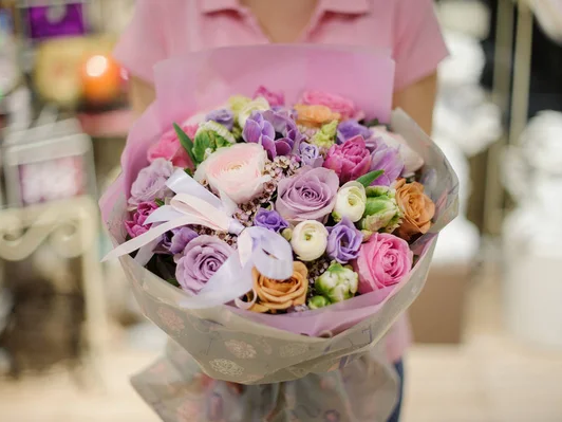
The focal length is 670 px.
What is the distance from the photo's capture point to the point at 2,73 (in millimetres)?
2429

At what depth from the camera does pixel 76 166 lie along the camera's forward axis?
236 centimetres

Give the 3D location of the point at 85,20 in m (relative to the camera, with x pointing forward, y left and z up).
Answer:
(2.62, 0.77, 0.75)

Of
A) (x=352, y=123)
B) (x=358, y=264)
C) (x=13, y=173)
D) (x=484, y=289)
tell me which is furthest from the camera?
(x=484, y=289)

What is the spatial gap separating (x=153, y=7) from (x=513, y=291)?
214 cm

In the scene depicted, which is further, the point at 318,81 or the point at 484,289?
the point at 484,289

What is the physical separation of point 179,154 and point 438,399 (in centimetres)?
184

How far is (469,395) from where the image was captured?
98.6 inches

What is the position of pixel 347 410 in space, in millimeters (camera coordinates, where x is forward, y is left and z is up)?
(1068, -106, -320)

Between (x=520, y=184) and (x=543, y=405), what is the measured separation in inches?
35.9

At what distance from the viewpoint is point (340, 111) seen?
105cm

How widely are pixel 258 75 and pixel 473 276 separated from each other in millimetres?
2483

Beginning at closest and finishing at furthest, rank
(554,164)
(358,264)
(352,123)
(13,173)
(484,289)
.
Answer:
(358,264) < (352,123) < (13,173) < (554,164) < (484,289)

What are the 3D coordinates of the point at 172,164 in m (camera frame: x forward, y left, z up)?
(1.00, 0.16, 0.07)

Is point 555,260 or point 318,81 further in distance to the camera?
point 555,260

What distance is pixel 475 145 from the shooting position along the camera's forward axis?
2.88 metres

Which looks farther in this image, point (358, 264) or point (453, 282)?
point (453, 282)

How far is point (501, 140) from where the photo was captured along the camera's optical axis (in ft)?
10.7

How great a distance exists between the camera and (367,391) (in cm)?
111

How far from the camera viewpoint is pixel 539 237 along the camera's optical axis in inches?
107

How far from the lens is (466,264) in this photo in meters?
2.71

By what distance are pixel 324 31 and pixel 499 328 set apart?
2.08m

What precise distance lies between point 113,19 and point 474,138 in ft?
5.30
